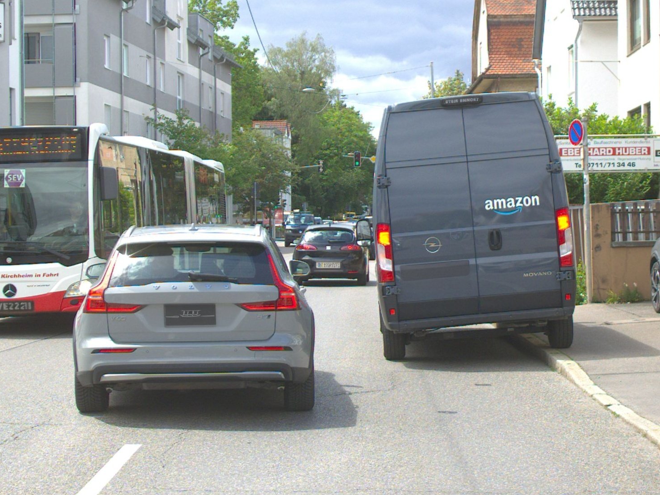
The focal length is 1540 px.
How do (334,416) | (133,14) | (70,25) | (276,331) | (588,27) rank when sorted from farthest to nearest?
1. (133,14)
2. (70,25)
3. (588,27)
4. (334,416)
5. (276,331)

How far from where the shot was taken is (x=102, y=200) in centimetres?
2288

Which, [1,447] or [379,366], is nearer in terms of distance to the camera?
[1,447]

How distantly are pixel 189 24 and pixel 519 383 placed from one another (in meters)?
62.3

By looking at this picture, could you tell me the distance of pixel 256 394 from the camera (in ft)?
37.3

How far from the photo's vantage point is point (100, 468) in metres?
9.42

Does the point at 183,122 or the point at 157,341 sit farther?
the point at 183,122

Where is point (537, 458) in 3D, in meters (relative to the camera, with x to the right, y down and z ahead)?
(1.35, 1.36, 10.06)

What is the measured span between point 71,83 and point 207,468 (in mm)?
53329

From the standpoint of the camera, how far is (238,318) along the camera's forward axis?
11.0m

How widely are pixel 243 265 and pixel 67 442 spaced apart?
2.79 m

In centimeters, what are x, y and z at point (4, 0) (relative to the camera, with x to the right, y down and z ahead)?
(-826, -623, 3900)

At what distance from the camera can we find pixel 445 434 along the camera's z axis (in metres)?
11.1

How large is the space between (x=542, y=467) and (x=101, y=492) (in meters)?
2.78

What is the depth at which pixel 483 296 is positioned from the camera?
15766 mm

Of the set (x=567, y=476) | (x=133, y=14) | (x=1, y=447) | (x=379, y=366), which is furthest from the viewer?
(x=133, y=14)

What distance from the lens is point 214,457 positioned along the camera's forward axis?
32.5ft

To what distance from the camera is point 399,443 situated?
421 inches

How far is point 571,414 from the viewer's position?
1214 centimetres

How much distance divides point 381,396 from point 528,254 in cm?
312

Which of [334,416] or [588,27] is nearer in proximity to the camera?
[334,416]

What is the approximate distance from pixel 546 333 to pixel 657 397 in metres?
3.74

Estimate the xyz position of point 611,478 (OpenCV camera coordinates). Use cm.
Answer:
(168, 137, 923)
